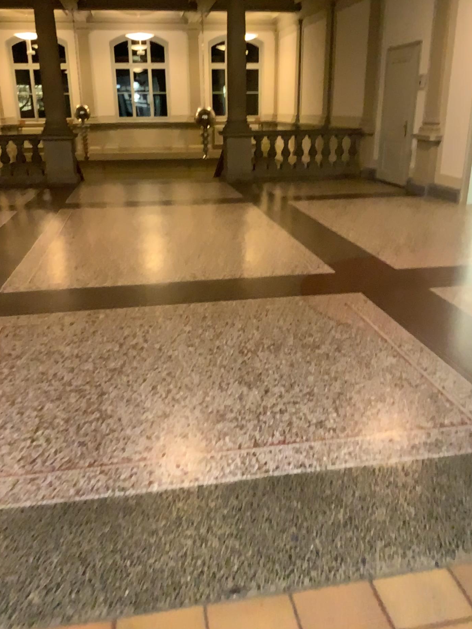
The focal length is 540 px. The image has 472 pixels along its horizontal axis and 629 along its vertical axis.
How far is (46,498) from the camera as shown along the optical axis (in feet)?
6.62

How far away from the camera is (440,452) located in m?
2.23

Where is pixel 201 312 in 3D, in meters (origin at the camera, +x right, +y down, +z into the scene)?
(-0.24, -0.01, 3.76)

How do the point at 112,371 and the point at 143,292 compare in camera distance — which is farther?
the point at 143,292

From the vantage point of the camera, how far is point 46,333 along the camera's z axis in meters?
3.45

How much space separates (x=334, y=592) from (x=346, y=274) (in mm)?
3216

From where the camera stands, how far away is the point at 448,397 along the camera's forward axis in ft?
8.73

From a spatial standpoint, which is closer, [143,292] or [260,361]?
[260,361]

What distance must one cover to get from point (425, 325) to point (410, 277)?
104 centimetres

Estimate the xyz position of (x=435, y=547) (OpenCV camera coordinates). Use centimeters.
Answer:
(65, 75, 177)

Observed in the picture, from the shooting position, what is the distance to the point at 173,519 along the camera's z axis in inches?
74.9

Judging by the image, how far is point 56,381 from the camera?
2.86 meters

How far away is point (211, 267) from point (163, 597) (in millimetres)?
3440

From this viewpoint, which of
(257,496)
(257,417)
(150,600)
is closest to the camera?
(150,600)

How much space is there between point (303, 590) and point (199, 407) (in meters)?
1.11

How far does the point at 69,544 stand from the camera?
1.80m

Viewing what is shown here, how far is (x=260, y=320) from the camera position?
363 cm

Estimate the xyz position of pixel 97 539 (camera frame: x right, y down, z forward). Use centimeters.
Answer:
(-46, 75, 182)

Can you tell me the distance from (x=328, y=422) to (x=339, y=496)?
19.3 inches

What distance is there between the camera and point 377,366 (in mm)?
2986

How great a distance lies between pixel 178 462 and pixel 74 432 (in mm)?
535

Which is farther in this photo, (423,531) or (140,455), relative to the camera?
(140,455)

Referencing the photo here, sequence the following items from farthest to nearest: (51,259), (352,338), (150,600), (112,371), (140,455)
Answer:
(51,259), (352,338), (112,371), (140,455), (150,600)
